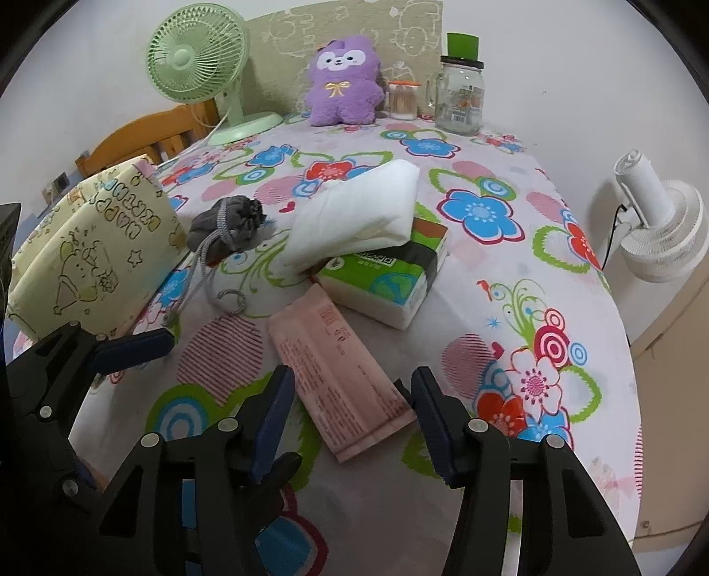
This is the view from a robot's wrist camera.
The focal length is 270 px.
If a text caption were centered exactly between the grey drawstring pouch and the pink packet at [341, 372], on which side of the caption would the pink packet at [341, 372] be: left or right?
right
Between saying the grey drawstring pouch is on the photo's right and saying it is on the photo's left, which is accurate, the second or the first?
the second
